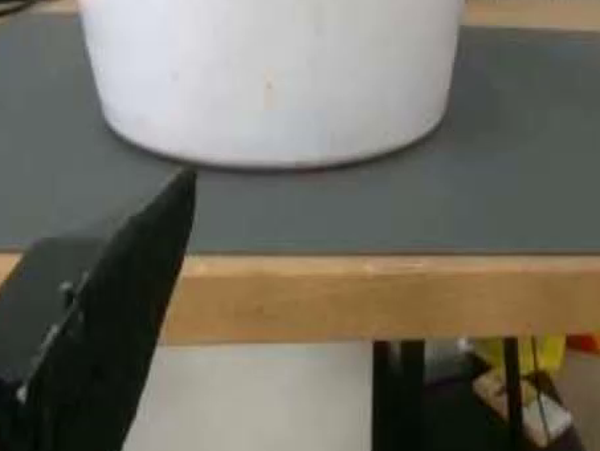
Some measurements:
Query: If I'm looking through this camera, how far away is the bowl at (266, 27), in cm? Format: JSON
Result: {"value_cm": 28.1}
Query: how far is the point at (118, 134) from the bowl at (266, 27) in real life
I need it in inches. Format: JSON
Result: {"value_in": 4.0}
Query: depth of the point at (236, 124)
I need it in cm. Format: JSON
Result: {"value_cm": 30.2}
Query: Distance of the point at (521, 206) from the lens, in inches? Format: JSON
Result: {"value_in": 11.4}
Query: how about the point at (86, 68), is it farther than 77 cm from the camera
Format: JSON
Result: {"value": false}
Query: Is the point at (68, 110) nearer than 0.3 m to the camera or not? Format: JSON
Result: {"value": false}
